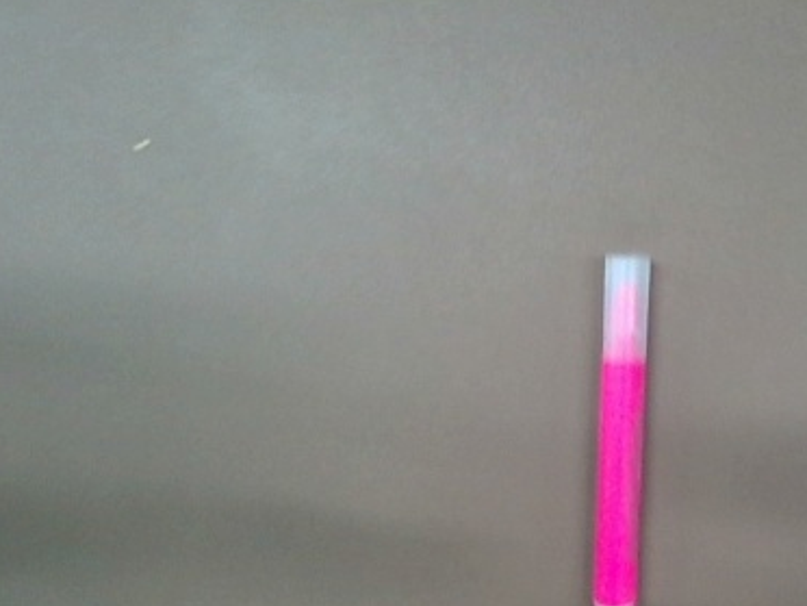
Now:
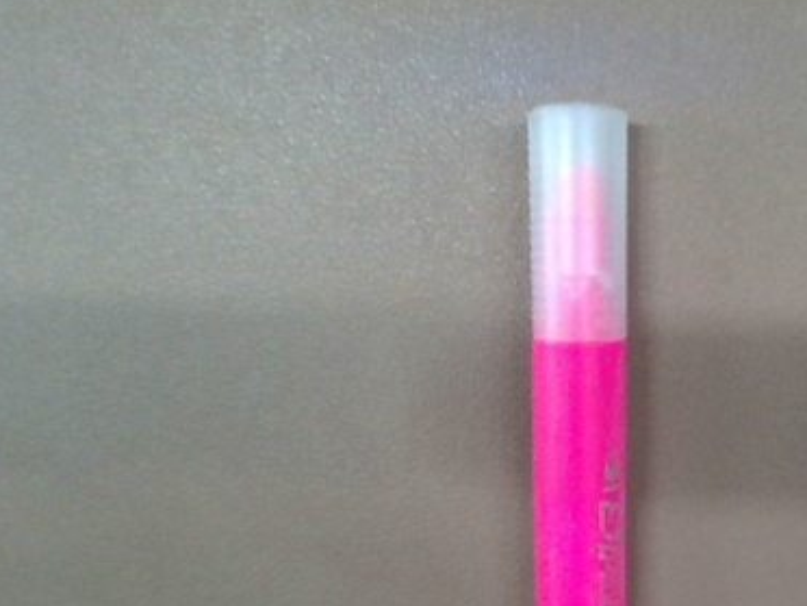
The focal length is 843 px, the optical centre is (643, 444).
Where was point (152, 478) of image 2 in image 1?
[414, 393]
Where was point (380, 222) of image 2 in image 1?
[552, 287]
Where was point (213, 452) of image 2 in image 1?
[448, 384]
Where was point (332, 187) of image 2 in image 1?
[532, 267]
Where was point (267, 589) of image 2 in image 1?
[461, 457]
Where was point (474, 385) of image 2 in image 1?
[583, 369]
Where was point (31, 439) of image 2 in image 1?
[356, 365]
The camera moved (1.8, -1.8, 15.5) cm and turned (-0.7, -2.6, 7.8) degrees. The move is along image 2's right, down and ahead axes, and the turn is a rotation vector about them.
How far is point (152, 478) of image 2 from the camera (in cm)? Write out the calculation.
In image 1: (414, 393)
Lens distortion: small
Corrected for the turn = (414, 393) rotated by (0.7, 2.6, -7.8) degrees = (449, 412)
Parallax in x = 449 - 152 = 297 px
Pixels from centre = 449 - 643 = -194 px
Depth = (focal length * move right - pixels from centre * move ahead) / parallax = (843 * 1.8 - (-194) * 15.5) / 297 = (1517.4 - (-3007)) / 297 = 4524.4 / 297 = 15.2 cm
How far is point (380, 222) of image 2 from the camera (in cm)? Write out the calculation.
In image 1: (552, 287)
Lens distortion: small
Corrected for the turn = (552, 287) rotated by (0.7, 2.6, -7.8) degrees = (569, 288)
Parallax in x = 569 - 380 = 189 px
Pixels from centre = 569 - 643 = -74 px
Depth = (focal length * move right - pixels from centre * move ahead) / parallax = (843 * 1.8 - (-74) * 15.5) / 189 = (1517.4 - (-1147)) / 189 = 2664.4 / 189 = 14.1 cm
